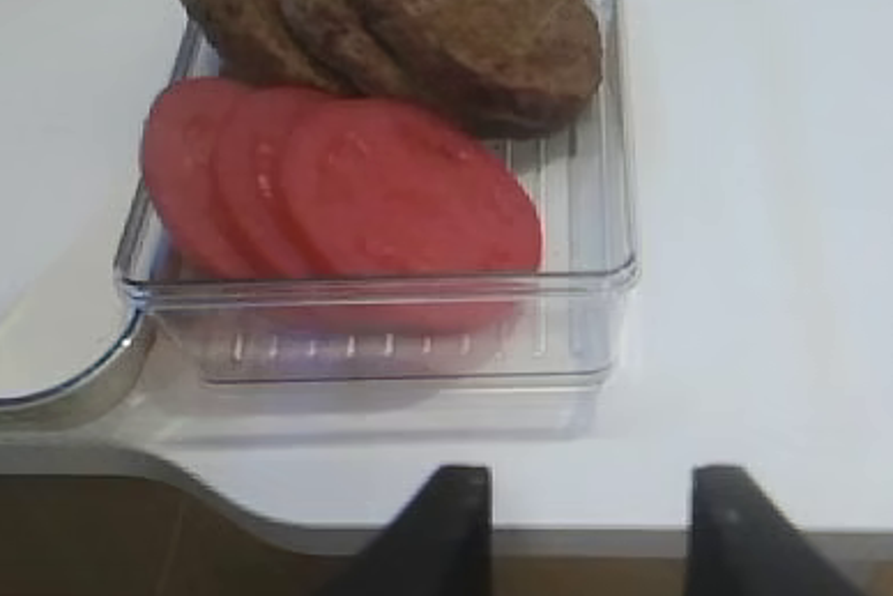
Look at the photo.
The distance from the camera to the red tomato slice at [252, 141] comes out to 311 millimeters.
